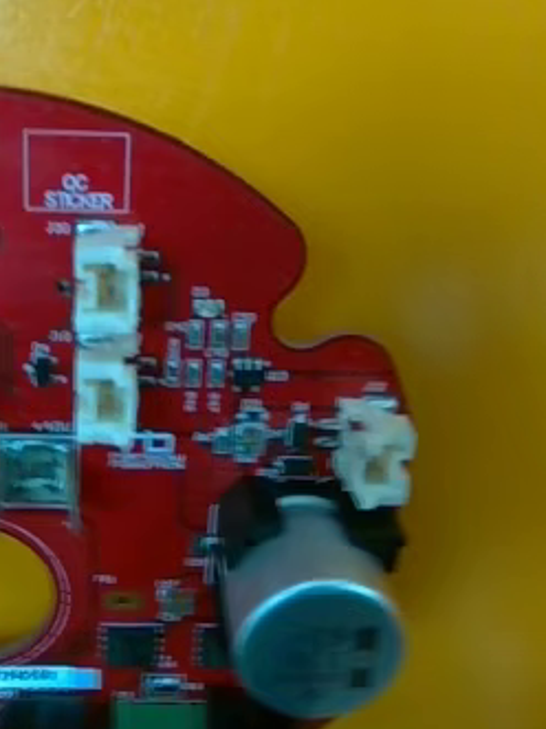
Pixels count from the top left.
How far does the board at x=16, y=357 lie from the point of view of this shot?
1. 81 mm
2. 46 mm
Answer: 1
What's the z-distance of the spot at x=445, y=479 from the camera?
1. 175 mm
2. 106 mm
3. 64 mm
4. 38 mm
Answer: 2
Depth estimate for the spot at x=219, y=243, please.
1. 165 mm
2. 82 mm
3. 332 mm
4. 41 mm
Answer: 2
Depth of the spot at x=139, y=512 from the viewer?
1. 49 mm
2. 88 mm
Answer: 2
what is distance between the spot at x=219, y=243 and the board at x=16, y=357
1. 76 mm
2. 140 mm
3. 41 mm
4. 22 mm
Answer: 4
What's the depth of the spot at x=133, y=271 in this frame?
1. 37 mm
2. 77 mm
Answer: 2
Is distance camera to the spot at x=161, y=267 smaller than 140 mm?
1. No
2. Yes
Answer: 2
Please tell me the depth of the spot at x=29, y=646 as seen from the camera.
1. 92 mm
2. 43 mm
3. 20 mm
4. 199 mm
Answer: 1
